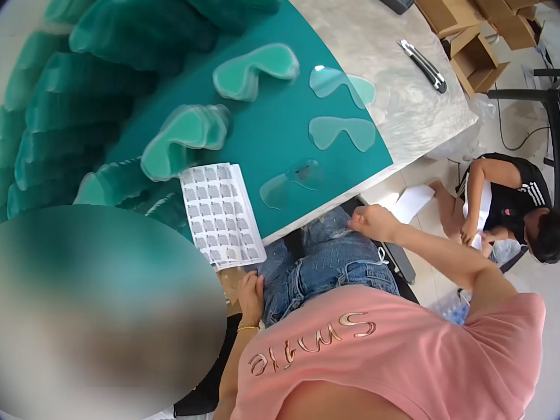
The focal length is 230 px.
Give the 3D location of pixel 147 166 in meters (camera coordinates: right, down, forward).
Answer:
(-0.250, -0.083, 0.371)

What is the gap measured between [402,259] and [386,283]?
0.384 metres

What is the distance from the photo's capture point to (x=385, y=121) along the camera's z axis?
1.513 ft

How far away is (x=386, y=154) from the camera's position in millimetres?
485

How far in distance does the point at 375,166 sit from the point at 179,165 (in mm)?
436

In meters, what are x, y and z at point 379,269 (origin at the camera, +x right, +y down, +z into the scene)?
(0.189, 0.113, 0.392)

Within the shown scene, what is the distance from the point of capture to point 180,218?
1.719ft

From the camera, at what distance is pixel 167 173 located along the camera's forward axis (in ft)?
1.241

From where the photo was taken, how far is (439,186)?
1.176 metres

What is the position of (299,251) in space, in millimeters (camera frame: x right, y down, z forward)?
(62, 134, 716)

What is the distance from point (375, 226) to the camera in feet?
1.375

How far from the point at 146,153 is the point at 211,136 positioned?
0.432ft

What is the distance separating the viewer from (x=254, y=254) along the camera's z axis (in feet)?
1.863

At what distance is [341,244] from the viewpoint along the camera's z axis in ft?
1.592

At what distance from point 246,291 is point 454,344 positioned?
480 millimetres

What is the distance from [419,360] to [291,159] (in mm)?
460

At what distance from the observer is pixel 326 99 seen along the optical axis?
45.1cm
